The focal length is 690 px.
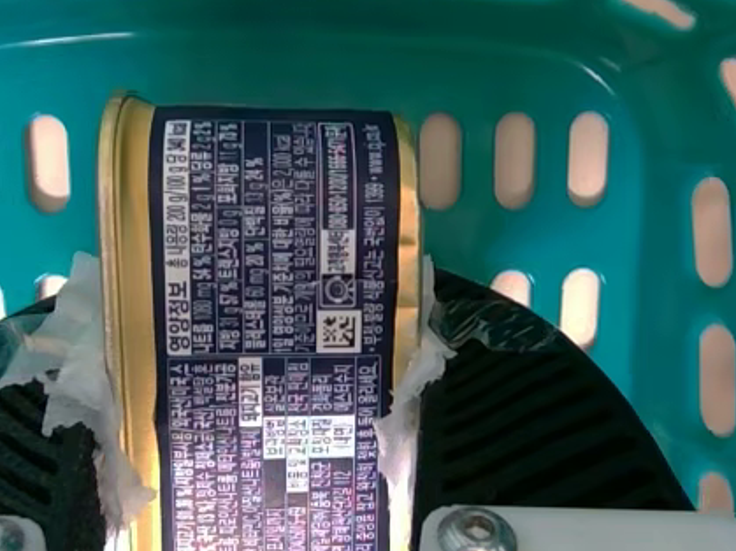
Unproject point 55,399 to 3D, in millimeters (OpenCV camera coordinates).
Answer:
(-44, 17, 93)

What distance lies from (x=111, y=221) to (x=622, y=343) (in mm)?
126

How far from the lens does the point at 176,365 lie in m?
0.105

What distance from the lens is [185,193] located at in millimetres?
102

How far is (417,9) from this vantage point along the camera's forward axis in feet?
0.477

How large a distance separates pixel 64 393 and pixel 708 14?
0.130 metres

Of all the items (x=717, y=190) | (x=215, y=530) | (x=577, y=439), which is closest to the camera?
(x=577, y=439)

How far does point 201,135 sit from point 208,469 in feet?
0.173

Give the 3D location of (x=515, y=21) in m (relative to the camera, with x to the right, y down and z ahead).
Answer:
(0.031, -0.054, 0.149)

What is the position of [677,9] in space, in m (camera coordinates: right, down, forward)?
(0.060, -0.051, 0.136)

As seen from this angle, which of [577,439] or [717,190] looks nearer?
[577,439]

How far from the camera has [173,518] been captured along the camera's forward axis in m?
0.109

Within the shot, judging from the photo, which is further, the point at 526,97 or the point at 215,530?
the point at 526,97

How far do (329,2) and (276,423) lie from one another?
0.086 meters

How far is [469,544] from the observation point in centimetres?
6.7

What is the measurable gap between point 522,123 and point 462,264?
35mm

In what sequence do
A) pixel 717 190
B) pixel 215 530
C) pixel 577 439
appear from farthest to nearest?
1. pixel 717 190
2. pixel 215 530
3. pixel 577 439

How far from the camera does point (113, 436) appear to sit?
0.099m

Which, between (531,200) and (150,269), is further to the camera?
(531,200)

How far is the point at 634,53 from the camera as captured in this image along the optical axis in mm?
152

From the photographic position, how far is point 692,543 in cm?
6.9

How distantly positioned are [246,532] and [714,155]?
12.2cm

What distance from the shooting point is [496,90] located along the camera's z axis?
0.520 feet
